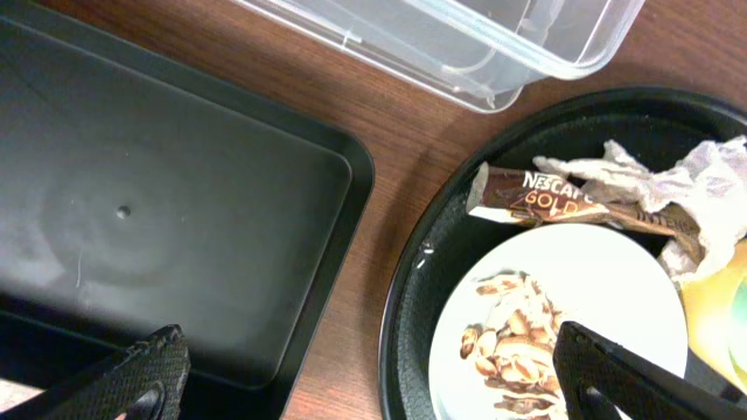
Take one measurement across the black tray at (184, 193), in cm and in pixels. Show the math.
Actual size ≈ 19.2 cm
Edges: (79, 369), (195, 71)
Size in the image = √((195 − 79)² + (369 − 71)²) = 320 px
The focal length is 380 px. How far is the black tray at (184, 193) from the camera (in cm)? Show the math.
Depth = focal length × actual size / size in the image = 380 × 19.2 / 320 = 22.8 cm
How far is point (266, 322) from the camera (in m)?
0.250
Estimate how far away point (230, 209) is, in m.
0.243
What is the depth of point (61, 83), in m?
0.225
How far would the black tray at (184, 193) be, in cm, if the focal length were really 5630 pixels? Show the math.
Depth = focal length × actual size / size in the image = 5630 × 19.2 / 320 = 337.8 cm
